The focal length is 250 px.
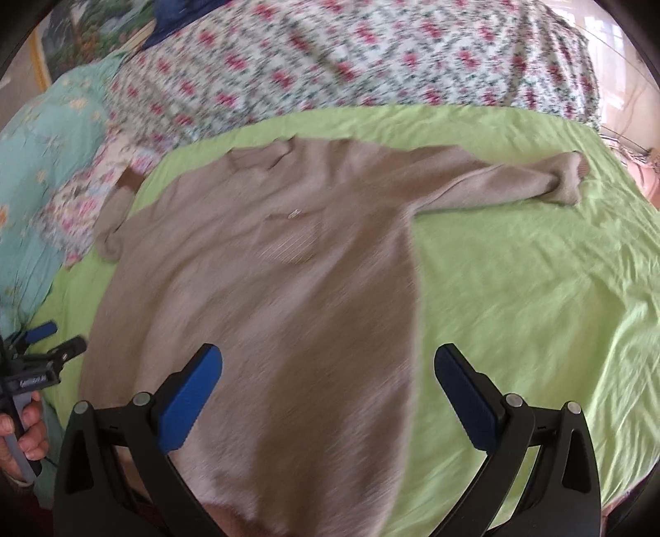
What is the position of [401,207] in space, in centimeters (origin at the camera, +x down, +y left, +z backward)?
(-6.6, -7.6, -25.0)

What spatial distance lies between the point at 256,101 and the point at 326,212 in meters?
0.432

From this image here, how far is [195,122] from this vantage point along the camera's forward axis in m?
0.524

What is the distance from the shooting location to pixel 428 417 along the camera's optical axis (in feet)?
0.462

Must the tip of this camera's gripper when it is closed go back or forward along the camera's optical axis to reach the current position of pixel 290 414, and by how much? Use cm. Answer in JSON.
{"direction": "forward", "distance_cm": 3.6}

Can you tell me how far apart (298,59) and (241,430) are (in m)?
0.638

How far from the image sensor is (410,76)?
0.420m

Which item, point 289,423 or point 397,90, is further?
point 397,90

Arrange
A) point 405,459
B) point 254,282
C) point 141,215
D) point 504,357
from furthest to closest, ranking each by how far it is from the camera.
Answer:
1. point 141,215
2. point 254,282
3. point 504,357
4. point 405,459

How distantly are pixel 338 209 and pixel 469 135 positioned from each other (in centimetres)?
29.4

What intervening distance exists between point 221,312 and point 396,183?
0.244 m

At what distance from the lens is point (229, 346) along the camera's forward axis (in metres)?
0.218

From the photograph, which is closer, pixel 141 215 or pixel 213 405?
pixel 213 405

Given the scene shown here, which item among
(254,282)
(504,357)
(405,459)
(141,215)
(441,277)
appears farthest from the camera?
(141,215)

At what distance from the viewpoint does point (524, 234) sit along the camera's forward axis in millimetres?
213

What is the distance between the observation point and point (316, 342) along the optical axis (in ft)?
0.660

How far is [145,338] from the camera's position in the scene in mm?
210

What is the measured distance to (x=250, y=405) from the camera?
179 millimetres

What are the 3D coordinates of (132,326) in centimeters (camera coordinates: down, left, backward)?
(6.5, 23.4, -23.4)

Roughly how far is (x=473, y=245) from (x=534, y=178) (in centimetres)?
14.4

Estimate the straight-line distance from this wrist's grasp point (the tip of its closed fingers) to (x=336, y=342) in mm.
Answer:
67

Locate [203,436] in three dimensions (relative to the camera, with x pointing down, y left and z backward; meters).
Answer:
(0.135, 0.102, -0.158)

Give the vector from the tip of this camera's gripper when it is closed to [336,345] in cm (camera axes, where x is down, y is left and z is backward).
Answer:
(2.0, -0.6, -6.2)

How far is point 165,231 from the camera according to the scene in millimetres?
348

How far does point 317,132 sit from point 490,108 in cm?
39.1

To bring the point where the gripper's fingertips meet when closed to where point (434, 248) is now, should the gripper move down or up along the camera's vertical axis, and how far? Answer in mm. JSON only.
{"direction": "up", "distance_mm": 59}

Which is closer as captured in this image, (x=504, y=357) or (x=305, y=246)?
(x=504, y=357)
